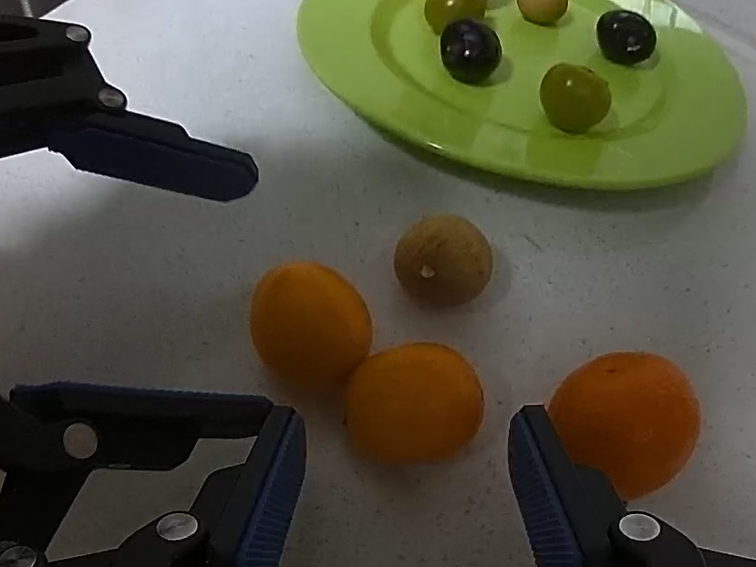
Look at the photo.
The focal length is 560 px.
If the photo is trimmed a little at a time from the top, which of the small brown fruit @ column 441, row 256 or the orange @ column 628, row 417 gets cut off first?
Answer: the small brown fruit
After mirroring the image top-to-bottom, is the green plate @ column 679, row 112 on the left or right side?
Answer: right
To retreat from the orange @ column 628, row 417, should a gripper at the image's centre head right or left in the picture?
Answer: left
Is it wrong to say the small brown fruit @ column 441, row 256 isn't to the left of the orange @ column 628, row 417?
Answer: yes
